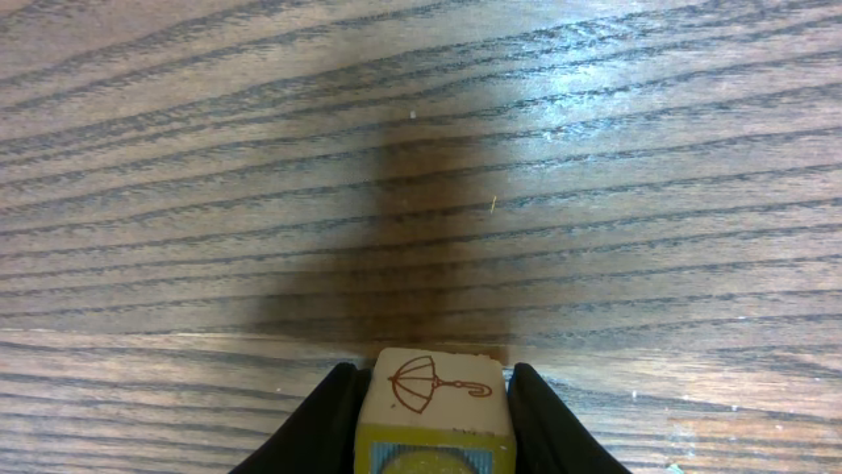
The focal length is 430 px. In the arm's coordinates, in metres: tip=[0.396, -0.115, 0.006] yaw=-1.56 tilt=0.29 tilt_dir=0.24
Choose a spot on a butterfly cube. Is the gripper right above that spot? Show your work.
Butterfly cube: pixel (434, 427)
Spot straight below the gripper: (418, 389)
Offset right in the image: about 0.004 m
Offset up in the image: about 0.004 m
Image right, in the arm's axes = (cos(yaw), sin(yaw)) = (cos(-1.56), sin(-1.56)) = (0.011, -1.000)
Image up, in the arm's axes = (-sin(yaw), cos(yaw)) = (1.000, 0.011)
Move = offset right * image right + offset up * image up = 0.004 * (0.011, -1.000) + 0.004 * (1.000, 0.011) = (0.004, -0.004) m
New position = tip + move = (0.396, -0.115) + (0.004, -0.004) = (0.400, -0.119) m
Distance to move = sqrt(0.004^2 + (-0.004)^2) = 0.006 m
Lined up (within 0.02 m)? 0.006 < 0.02, so yes
